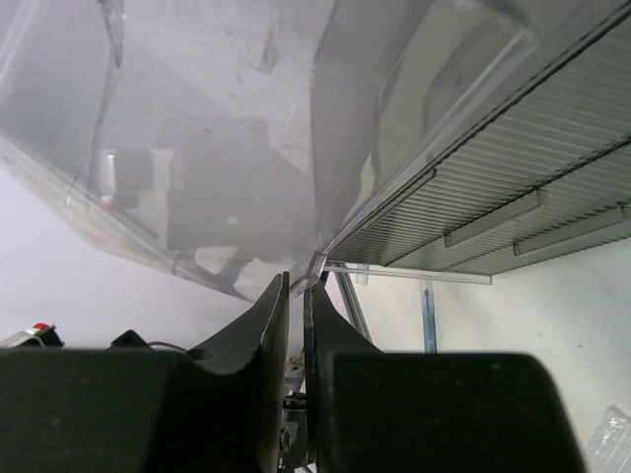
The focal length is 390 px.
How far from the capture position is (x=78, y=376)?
3.2cm

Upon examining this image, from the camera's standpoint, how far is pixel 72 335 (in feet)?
2.239

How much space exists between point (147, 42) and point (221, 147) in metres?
0.056

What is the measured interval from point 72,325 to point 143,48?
655mm

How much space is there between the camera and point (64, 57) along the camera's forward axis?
0.575 ft

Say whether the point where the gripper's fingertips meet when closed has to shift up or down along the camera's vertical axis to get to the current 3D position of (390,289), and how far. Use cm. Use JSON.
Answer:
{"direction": "down", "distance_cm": 4.7}

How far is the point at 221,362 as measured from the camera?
6.8 centimetres

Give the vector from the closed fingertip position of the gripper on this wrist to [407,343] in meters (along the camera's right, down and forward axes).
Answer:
(0.116, 0.104, 0.311)

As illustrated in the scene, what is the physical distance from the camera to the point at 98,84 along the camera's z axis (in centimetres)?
18.3

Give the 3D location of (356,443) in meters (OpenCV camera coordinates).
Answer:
(0.004, 0.018, 0.034)

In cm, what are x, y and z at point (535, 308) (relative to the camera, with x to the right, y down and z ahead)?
(16.5, 5.0, 28.7)

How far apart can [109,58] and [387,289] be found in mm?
427

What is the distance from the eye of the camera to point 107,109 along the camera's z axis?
19.1 cm

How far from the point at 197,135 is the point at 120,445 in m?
0.186

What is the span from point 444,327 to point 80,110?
1.170 feet

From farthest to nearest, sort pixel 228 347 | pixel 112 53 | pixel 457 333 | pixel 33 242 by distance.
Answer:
pixel 33 242, pixel 457 333, pixel 112 53, pixel 228 347

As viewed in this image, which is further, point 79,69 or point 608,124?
point 79,69

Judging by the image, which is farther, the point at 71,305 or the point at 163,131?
the point at 71,305

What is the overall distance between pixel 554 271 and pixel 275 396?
0.805ft

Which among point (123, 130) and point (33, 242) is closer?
point (123, 130)

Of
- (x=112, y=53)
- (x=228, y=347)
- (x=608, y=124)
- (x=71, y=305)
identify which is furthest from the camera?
(x=71, y=305)

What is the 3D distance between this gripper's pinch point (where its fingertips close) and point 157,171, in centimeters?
10.9

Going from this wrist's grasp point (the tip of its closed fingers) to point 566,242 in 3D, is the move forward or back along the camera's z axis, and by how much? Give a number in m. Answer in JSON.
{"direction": "forward", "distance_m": 0.082}

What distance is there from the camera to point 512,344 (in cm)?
30.5

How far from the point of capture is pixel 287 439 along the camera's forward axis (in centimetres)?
49.0

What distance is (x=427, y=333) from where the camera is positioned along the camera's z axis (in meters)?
0.409

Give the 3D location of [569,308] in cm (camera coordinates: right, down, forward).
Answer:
(17.2, 4.5, 26.0)
